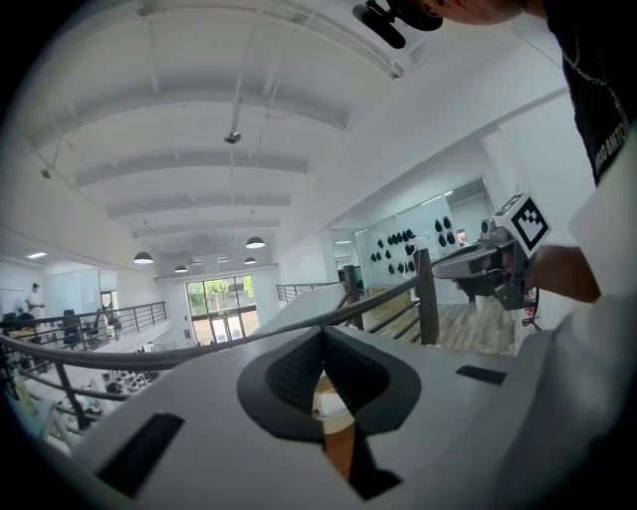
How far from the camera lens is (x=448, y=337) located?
60.15 inches

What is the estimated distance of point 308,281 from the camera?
4490mm

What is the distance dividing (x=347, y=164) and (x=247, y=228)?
4.29 metres

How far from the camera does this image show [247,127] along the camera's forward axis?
6.227 ft

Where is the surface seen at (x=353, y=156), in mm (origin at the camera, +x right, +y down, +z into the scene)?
(538, -1549, 2126)

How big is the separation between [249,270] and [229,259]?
3.097 feet

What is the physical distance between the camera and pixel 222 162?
239.8cm

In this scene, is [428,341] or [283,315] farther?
[283,315]

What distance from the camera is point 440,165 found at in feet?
4.62

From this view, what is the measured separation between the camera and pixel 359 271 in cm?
443.1

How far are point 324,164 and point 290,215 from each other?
2.17 meters

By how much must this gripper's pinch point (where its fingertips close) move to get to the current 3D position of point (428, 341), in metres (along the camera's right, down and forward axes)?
(1.165, 0.890, 1.180)

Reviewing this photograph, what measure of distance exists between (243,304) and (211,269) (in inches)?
80.84

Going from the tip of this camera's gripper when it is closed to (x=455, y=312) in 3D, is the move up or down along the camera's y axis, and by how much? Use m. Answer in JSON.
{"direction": "down", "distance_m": 1.027}

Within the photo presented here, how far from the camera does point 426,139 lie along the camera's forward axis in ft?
3.88

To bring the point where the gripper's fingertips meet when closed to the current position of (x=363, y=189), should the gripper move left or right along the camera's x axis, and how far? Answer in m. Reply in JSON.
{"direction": "right", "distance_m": 0.642}

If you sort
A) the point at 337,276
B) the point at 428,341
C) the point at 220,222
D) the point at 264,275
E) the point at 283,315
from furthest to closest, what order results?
the point at 264,275 → the point at 220,222 → the point at 337,276 → the point at 283,315 → the point at 428,341

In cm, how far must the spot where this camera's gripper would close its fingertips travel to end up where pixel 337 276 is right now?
371.8

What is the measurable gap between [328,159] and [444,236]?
282.8 cm

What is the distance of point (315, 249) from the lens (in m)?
3.93

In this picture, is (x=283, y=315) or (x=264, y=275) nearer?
(x=283, y=315)

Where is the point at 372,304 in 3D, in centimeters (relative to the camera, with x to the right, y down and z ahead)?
(34.5, 32.9, 93.1)

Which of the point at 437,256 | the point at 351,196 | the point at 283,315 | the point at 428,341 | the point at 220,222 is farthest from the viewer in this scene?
the point at 220,222

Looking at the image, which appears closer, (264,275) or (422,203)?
(422,203)

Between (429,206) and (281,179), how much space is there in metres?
3.58

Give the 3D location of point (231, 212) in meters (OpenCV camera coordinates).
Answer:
(-2.781, -1.306, 4.253)

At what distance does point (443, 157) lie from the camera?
1.23 m
